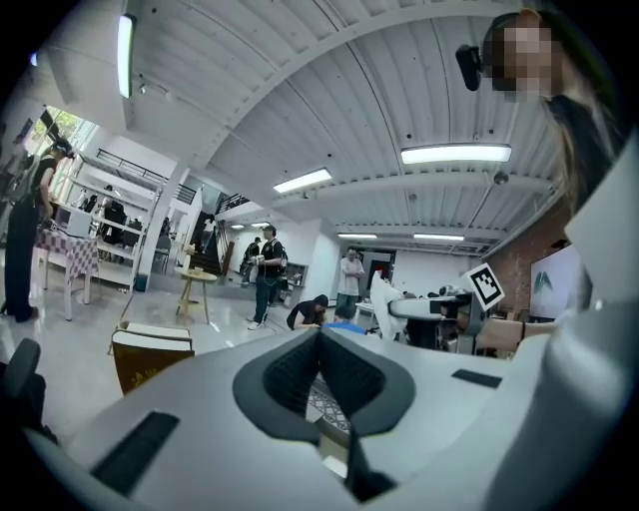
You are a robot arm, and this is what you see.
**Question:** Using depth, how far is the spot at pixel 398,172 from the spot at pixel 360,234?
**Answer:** Approximately 85.8in.

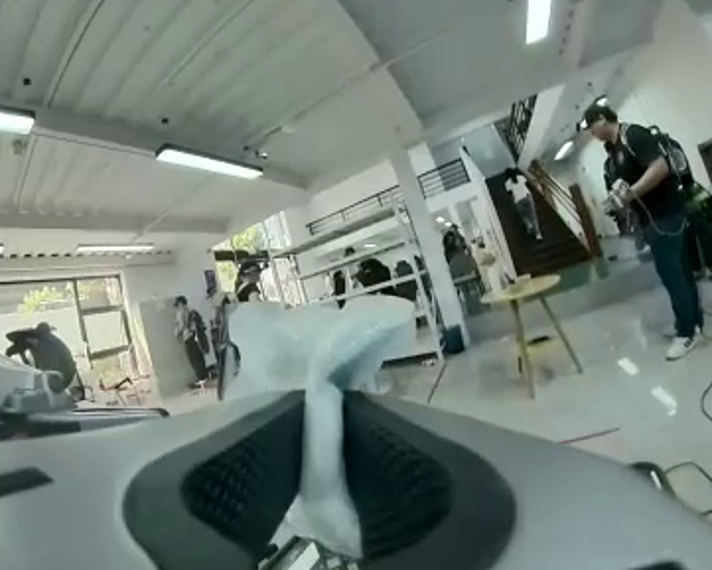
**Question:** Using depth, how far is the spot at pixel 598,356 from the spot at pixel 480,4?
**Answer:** Approximately 114.0in.

